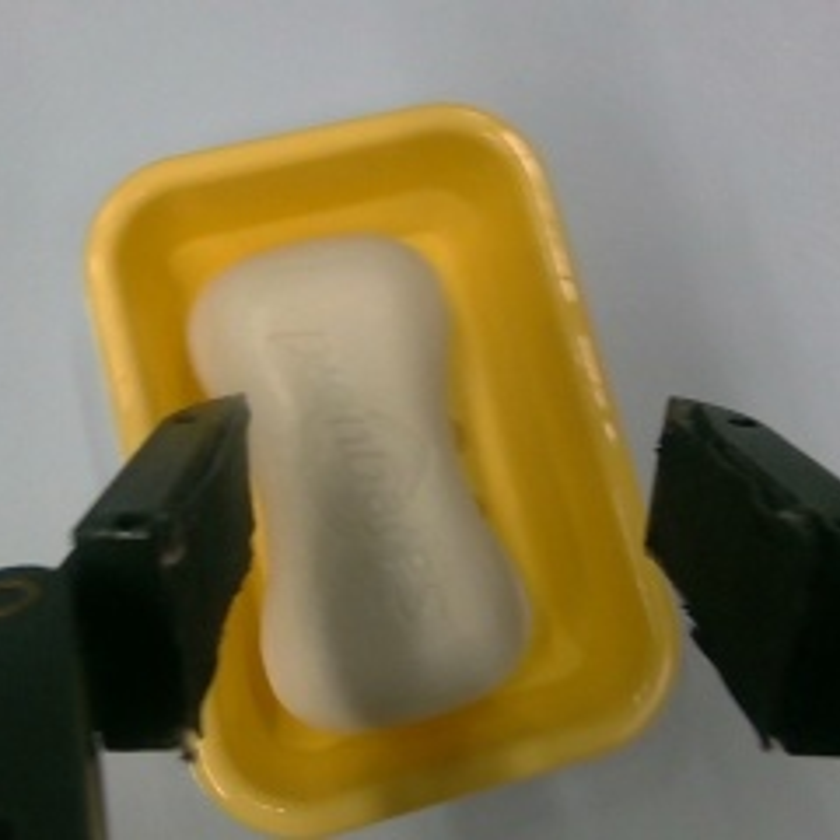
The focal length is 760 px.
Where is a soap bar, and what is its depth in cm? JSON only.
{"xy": [320, 330], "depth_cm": 13.7}
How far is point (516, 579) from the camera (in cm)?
14.2
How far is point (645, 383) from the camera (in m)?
0.18
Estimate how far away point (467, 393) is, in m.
0.17
